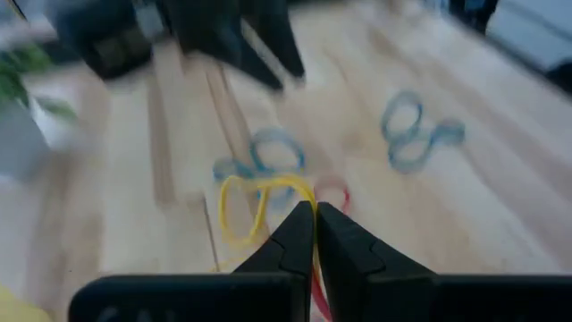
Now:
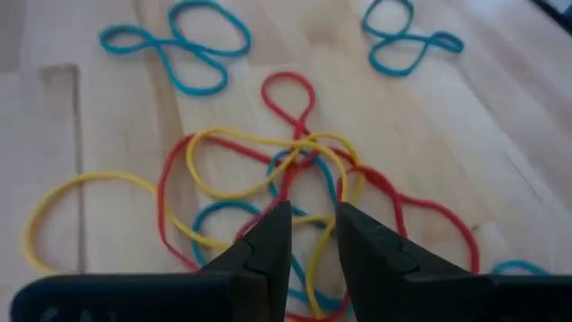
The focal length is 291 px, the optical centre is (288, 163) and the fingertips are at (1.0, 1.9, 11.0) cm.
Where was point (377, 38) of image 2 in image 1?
[394, 138]
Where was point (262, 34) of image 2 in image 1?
[310, 150]
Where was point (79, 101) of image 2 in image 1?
[210, 220]
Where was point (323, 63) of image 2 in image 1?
[354, 165]
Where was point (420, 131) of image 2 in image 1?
[431, 210]
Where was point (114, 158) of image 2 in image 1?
[233, 251]
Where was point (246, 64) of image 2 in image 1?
[302, 175]
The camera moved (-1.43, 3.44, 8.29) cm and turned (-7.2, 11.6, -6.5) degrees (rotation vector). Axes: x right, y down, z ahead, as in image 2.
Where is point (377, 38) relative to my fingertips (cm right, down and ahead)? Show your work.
Same point in image 1: (394, 138)
Lens distortion: small
Without the rotation = (394, 138) rotated by (7.2, -11.6, 6.5) degrees = (336, 111)
Disparity in y = 111 - 38 = 73 px
Pixels from centre = 111 - 163 = -52 px
Depth = (focal length × move down - pixels from centre × move ahead) / disparity = (291 × 3.44 - (-52) × 8.29) / 73 = (1001.04 - (-431.08)) / 73 = 1432.12 / 73 = 19.6 cm
Right of the camera = (x - centre x) × depth / focal length = (377 - 288) × 19.6 / 291 = 6.0 cm
Down from the camera = (y - centre y) × depth / focal length = (38 - 163) × 19.6 / 291 = -8.4 cm
From the fingertips = (right, down, depth) - fingertips = (6.0, -8.4, 19.6) - (1.0, 1.9, 11.0) = (5.0, -10.3, 8.6) cm
Between the fingers? no
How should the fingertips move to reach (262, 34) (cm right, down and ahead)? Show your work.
Same point in image 1: (310, 150)
Lens distortion: small
Without the rotation = (310, 150) rotated by (7.2, -11.6, 6.5) degrees = (254, 112)
Disparity in y = 112 - 34 = 78 px
Pixels from centre = 112 - 163 = -51 px
Depth = (focal length × move down - pixels from centre × move ahead) / disparity = (291 × 3.44 - (-51) × 8.29) / 78 = (1001.04 - (-422.79)) / 78 = 1423.83 / 78 = 18.3 cm
Right of the camera = (x - centre x) × depth / focal length = (262 - 288) × 18.3 / 291 = -1.6 cm
Down from the camera = (y - centre y) × depth / focal length = (34 - 163) × 18.3 / 291 = -8.1 cm
From the fingertips = (right, down, depth) - fingertips = (-1.6, -8.1, 18.3) - (1.0, 1.9, 11.0) = (-2.6, -10.0, 7.3) cm
Between the fingers? no
